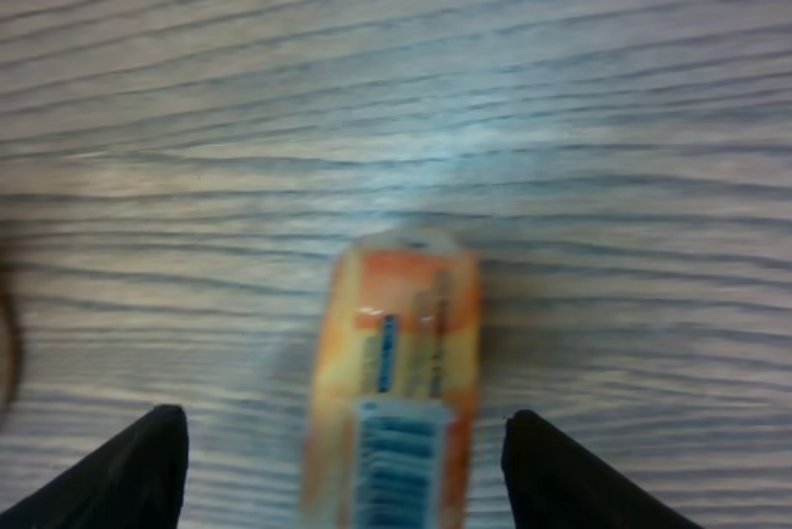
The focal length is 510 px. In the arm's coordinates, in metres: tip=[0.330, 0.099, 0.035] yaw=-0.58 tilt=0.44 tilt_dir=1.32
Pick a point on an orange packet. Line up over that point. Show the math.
Orange packet: at (394, 375)
Spot straight below the gripper: (348, 434)
Gap right in the image: about 0.010 m
Gap up in the image: about 0.015 m
Image right, in the arm's axes = (cos(yaw), sin(yaw)) = (cos(-0.58), sin(-0.58)) = (0.836, -0.548)
Image up, in the arm's axes = (-sin(yaw), cos(yaw)) = (0.548, 0.836)
Move = gap right * image right + gap up * image up = 0.010 * (0.836, -0.548) + 0.015 * (0.548, 0.836) = (0.017, 0.007) m
Target = tip + move = (0.330, 0.099) + (0.017, 0.007) = (0.347, 0.106) m
Length of the move = sqrt(0.017^2 + 0.007^2) = 0.018 m
Lined up before the move (within 0.02 m)? 0.018 < 0.02, so yes
